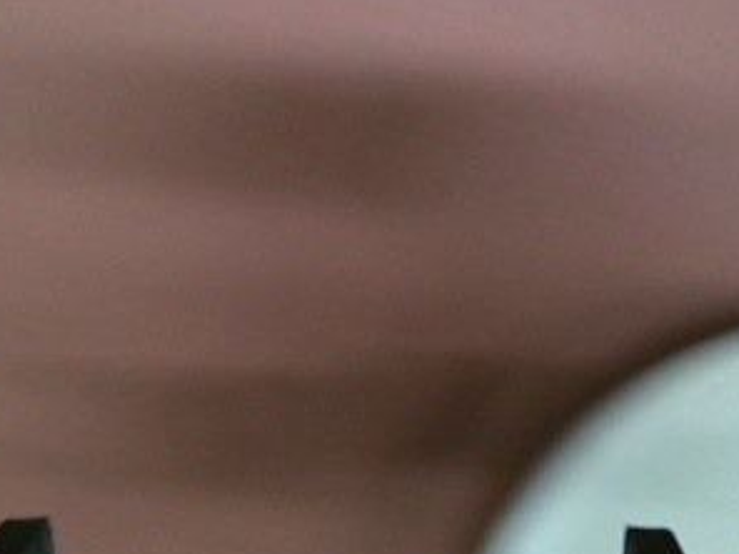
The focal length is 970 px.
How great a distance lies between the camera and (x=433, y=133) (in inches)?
9.55

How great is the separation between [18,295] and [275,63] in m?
0.09

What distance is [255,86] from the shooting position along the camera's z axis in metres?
0.24

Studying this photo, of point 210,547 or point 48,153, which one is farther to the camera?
point 210,547

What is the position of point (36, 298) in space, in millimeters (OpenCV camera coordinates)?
(-88, 5, 259)

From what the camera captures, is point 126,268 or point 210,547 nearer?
point 126,268

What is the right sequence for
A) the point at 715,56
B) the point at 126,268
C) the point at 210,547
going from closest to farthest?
1. the point at 715,56
2. the point at 126,268
3. the point at 210,547

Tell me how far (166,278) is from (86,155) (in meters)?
0.04

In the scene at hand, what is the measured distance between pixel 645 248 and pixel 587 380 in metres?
0.04

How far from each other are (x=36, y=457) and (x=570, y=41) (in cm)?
18.1

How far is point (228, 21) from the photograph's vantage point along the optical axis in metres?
0.24

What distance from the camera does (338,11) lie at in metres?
0.24

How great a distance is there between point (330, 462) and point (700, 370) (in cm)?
10.1

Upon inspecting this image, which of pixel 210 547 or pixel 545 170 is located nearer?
pixel 545 170

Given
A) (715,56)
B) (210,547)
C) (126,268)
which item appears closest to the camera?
(715,56)

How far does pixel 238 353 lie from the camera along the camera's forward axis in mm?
261

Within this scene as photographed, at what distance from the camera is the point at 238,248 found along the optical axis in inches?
9.95

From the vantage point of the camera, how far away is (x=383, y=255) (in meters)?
0.25

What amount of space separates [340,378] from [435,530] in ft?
0.17

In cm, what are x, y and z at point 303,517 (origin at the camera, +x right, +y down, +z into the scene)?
(-1.8, 6.6, 27.2)

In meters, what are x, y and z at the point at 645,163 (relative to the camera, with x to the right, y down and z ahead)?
(0.070, -0.029, 0.241)

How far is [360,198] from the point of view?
0.25m

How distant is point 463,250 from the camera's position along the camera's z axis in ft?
0.82
